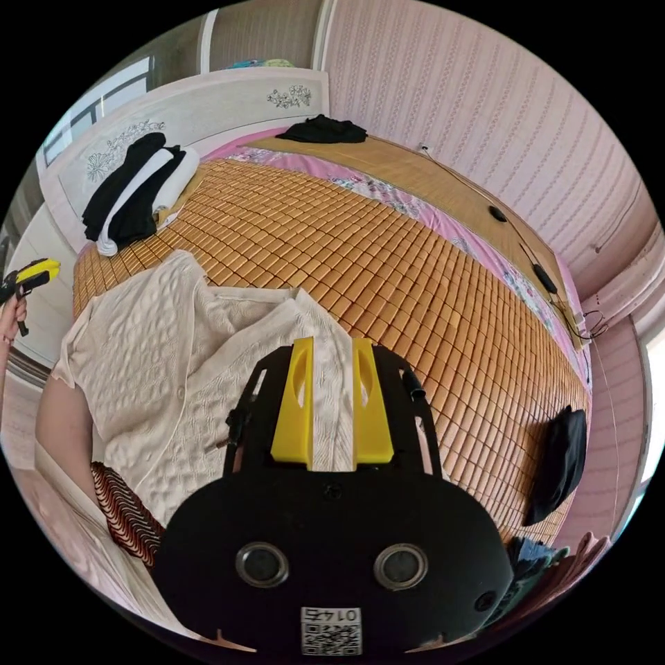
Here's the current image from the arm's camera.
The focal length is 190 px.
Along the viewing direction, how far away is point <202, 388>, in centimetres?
~27.1 cm.

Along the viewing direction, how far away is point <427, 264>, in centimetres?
~45.6 cm.

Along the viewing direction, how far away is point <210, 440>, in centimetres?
~24.5 cm.

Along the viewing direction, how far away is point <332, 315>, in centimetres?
~36.2 cm.

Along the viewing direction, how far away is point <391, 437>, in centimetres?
~6.3 cm.

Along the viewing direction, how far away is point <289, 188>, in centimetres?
~53.9 cm.

